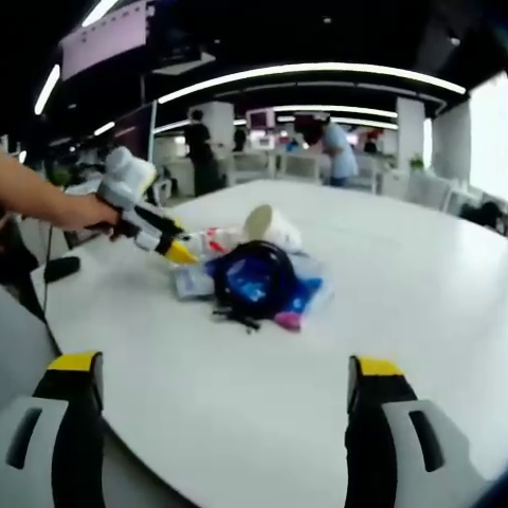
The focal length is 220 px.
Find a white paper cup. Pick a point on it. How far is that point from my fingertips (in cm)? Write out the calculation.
Where the fingertips would meet: at (240, 349), depth ≈ 12.8 cm
White paper cup: at (267, 224), depth ≈ 32.1 cm
Ahead = object depth − fingertip depth = 32.1 − 12.8 = 19.3 cm
Right of the fingertips ≈ 5.6 cm
Down from the fingertips ≈ -10.3 cm
Straight-line distance = √(ahead² + right² + down²) = √(19.3² + 5.6² + (-10.3)²) = 22.6 cm
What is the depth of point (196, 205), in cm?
78.0
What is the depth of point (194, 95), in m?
4.484
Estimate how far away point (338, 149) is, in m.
2.077
